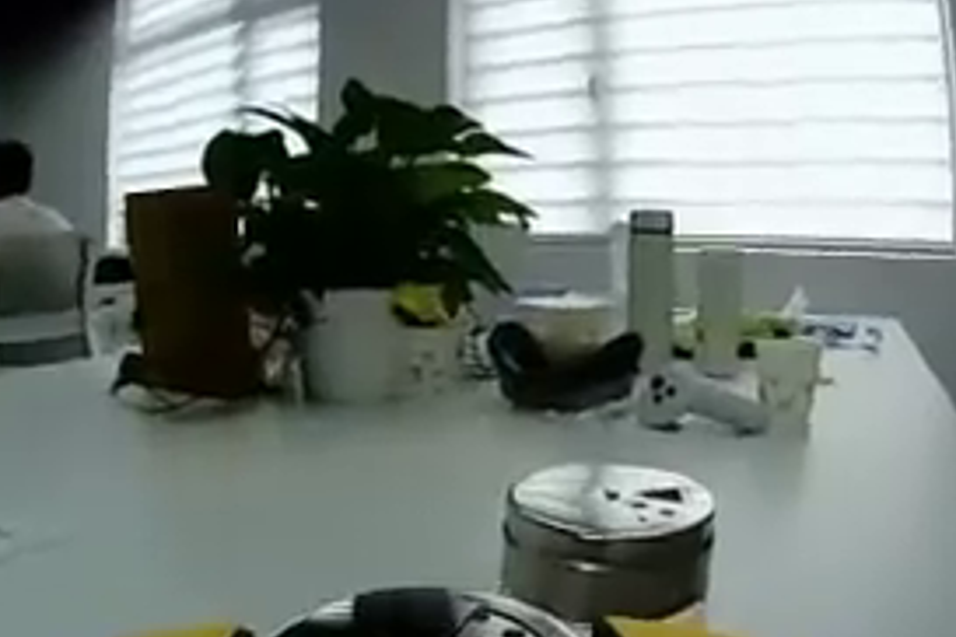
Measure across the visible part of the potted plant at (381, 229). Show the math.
Real size ≈ 29.3 cm
Edge pixels: (250, 282), (495, 185)
Apparent size = sqrt((495 - 250)^2 + (282 - 185)^2) = 264 px
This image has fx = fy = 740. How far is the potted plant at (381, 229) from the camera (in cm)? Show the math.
Distance = focal length * real size / apparent size = 740 * 29.3 / 264 = 82.1 cm
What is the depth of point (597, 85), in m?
2.329
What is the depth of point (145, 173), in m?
3.808
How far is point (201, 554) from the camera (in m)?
0.407
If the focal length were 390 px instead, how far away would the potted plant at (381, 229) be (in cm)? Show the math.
Distance = focal length * real size / apparent size = 390 * 29.3 / 264 = 43.3 cm
